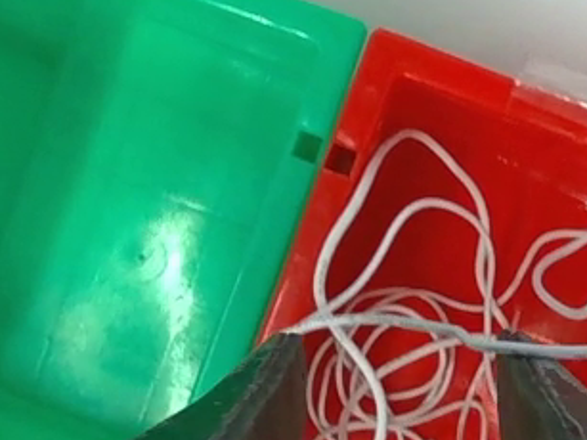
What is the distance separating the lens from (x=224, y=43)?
0.966 feet

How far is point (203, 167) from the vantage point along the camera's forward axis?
0.30 m

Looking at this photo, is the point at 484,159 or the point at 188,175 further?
the point at 188,175

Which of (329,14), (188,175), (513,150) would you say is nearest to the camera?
(329,14)

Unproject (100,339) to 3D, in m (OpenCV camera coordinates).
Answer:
(-0.067, 0.043, 0.303)

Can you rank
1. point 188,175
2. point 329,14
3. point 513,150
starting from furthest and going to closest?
point 188,175
point 513,150
point 329,14

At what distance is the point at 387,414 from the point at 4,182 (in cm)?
14.9

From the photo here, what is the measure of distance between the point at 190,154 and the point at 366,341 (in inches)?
3.54

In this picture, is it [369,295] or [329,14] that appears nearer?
[329,14]

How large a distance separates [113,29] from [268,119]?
2.44 inches

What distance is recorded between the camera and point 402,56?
207 millimetres

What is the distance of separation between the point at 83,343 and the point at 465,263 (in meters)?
0.14

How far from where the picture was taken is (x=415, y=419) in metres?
0.27

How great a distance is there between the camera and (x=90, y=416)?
304 millimetres

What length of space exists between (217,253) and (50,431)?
3.25 inches

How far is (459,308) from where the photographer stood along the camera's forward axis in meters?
0.27

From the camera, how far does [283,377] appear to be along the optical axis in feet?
0.39

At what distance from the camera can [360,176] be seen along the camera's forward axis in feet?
0.69

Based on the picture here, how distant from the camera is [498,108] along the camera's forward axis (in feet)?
0.67

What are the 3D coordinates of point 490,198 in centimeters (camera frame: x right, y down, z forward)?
(6.7, -0.7, 27.4)

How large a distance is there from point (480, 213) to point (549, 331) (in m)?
0.05

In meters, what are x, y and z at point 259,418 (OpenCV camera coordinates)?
(-0.004, 0.024, 0.101)

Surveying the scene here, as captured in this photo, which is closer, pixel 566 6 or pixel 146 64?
pixel 566 6
